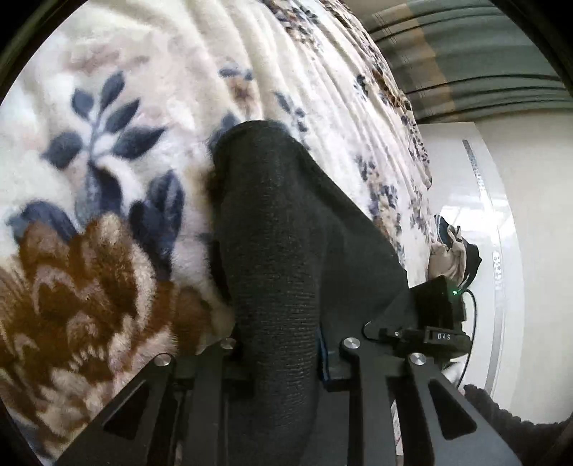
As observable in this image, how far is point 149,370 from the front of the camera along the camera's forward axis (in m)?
0.059

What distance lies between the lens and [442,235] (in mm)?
654

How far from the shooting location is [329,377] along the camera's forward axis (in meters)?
0.069

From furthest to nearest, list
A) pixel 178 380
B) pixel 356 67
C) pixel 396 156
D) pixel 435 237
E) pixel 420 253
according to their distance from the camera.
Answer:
pixel 435 237 → pixel 420 253 → pixel 396 156 → pixel 356 67 → pixel 178 380

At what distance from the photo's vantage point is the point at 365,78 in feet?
1.244

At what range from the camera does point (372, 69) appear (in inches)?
18.34

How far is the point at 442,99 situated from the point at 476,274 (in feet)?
3.747

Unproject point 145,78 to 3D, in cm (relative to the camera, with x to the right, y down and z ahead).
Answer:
(-7.8, -8.9, 7.5)

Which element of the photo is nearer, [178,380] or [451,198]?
[178,380]

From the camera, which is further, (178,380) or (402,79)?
(402,79)

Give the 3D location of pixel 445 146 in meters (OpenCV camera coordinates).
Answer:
(0.963, -0.581, 1.004)

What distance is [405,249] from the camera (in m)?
0.437

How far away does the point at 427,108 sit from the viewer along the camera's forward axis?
42.05 inches

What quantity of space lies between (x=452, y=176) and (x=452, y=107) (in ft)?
1.963

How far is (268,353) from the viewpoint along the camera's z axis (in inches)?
2.81

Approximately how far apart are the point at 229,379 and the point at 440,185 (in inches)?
49.36

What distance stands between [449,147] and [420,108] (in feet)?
1.163
